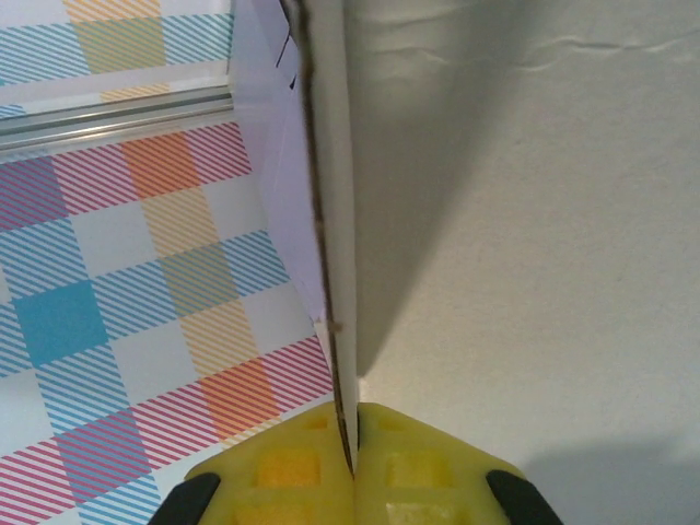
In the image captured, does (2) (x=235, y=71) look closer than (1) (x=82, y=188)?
Yes

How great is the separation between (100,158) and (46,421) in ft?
1.137

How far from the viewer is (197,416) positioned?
0.571 m

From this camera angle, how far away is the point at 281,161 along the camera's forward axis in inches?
16.20

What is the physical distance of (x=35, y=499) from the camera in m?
0.502

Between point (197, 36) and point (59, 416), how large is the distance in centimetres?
49.1

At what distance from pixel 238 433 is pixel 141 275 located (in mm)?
254

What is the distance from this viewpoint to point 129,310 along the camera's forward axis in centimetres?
56.8

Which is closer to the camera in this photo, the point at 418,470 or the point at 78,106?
the point at 418,470

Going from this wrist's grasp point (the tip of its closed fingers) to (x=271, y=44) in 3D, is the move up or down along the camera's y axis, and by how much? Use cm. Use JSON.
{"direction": "up", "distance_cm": 22.2}

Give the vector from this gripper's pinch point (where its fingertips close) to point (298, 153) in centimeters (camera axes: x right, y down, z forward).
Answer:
(-4.2, -13.1, 28.0)

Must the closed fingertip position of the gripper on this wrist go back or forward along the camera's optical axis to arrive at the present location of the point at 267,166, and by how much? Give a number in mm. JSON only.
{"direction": "forward", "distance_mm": 368}

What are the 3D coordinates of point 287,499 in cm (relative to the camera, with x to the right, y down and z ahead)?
(-0.8, 3.4, 6.1)

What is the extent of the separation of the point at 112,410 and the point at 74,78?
411 mm

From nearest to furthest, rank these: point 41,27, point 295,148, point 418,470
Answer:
1. point 418,470
2. point 295,148
3. point 41,27

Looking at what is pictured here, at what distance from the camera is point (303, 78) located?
1.084 ft

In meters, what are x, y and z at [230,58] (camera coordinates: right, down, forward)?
(-0.149, -0.266, 0.554)

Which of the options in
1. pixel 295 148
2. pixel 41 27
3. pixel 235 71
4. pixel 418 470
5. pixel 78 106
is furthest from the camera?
pixel 78 106

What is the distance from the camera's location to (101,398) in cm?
54.0

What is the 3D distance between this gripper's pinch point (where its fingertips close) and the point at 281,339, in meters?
0.545

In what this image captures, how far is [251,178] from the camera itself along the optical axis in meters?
0.652

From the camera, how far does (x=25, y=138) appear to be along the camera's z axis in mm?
547

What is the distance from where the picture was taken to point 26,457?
1.660 ft

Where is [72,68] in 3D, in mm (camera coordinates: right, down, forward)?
(-316, -227, 493)

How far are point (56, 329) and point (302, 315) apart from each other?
31.8cm

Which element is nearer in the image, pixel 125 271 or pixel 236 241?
pixel 125 271

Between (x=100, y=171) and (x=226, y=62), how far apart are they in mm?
229
